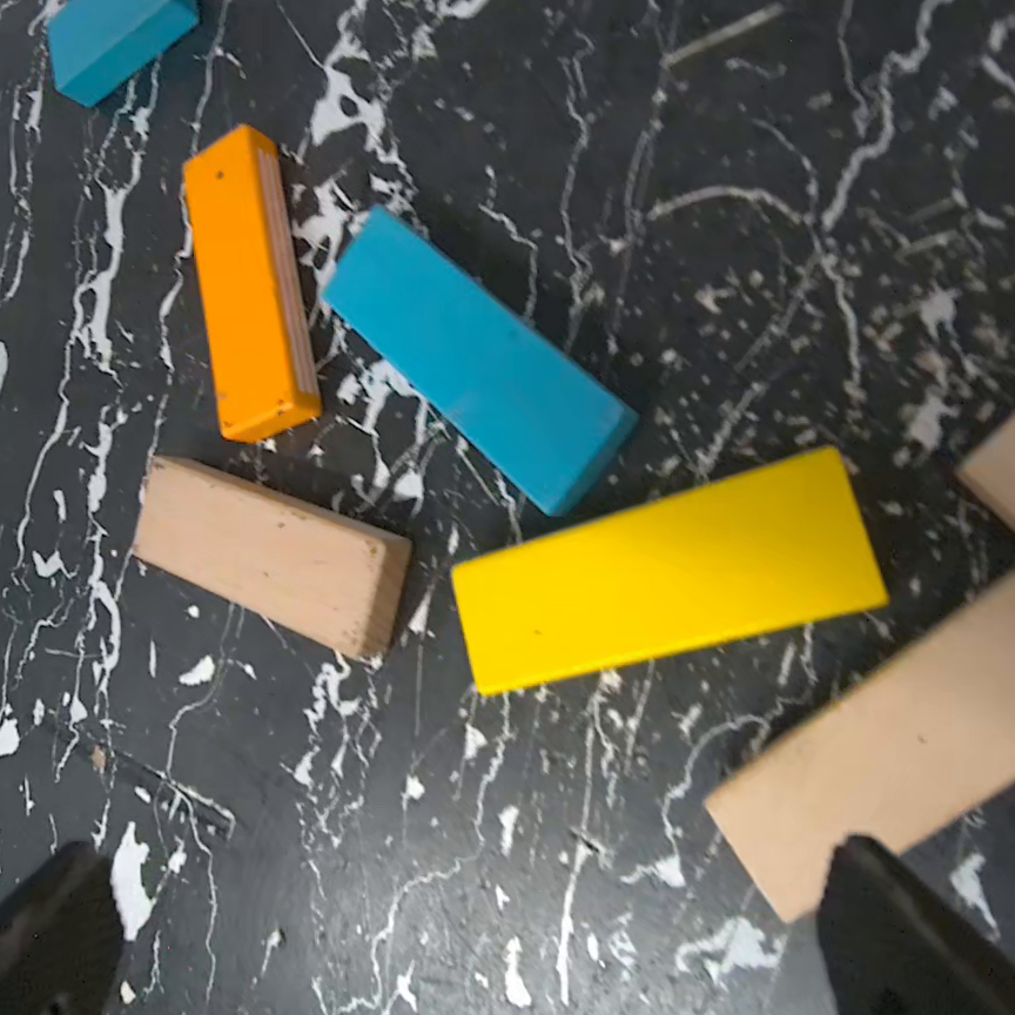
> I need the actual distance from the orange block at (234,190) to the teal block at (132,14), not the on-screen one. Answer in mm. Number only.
86
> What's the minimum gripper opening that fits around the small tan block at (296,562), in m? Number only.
0.031
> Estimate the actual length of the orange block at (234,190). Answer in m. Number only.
0.090
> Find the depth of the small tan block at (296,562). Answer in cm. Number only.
21.6
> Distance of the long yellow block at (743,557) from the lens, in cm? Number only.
16.3
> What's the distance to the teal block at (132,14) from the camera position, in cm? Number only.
27.5
